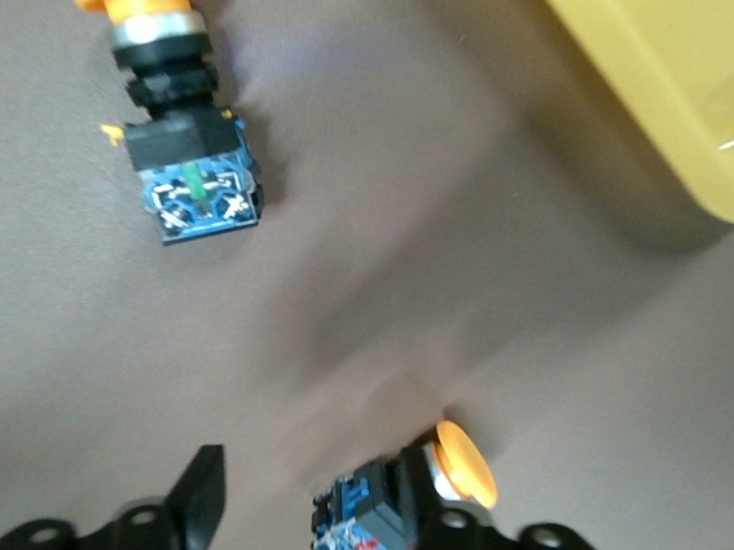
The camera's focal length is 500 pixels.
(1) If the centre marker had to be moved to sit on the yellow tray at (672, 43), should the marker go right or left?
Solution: right
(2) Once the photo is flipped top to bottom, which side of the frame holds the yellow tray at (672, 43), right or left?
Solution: right
